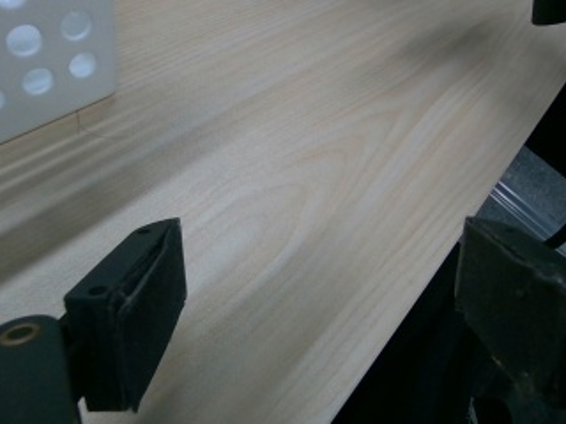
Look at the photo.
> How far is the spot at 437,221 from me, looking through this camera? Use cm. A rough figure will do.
17 centimeters
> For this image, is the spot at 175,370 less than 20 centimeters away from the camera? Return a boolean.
true
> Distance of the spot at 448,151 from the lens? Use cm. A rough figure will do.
20 centimeters
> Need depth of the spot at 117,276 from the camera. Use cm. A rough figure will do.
6 centimeters
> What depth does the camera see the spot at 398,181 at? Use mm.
174 millimeters
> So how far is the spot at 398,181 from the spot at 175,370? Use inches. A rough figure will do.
5 inches
